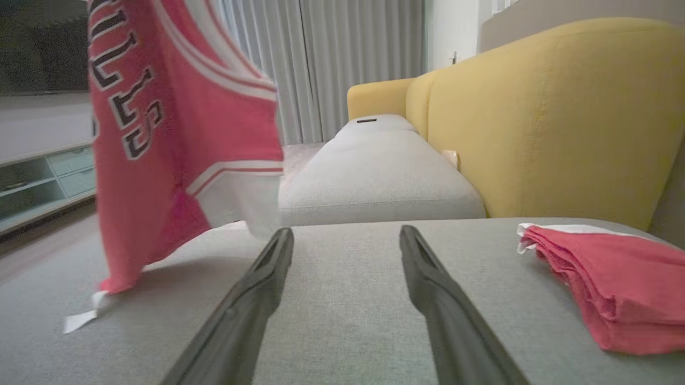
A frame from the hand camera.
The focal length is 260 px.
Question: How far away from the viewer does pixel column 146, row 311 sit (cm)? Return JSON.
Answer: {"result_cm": 29.5}

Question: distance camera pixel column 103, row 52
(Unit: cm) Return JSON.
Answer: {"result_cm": 21.2}

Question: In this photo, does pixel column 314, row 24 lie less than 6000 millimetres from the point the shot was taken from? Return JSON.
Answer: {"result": true}

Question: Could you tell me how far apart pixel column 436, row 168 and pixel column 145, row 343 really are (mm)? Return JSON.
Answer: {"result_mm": 772}

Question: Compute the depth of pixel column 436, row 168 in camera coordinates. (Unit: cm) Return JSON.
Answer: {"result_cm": 79.7}

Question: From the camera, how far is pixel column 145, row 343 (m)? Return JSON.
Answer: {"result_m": 0.253}

